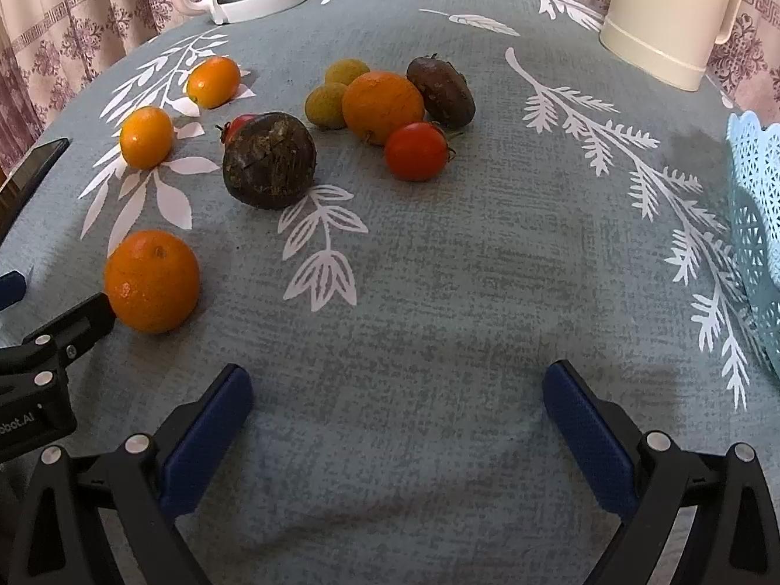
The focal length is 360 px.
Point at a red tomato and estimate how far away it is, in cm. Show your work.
Position in the image: (417, 148)
Edges: (387, 162), (446, 142)
Size in the image = sqrt((446 - 387)^2 + (162 - 142)^2) = 62 px
Physical size ≈ 2.7 cm
Depth = focal length * physical size / size in the image = 360 * 2.7 / 62 = 15.7 cm
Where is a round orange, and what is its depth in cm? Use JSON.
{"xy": [151, 275], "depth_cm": 10.4}
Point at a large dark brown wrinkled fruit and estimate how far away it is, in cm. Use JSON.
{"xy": [268, 167], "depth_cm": 13.7}
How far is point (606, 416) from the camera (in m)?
0.072
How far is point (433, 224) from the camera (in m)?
0.142
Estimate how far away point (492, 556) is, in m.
0.074
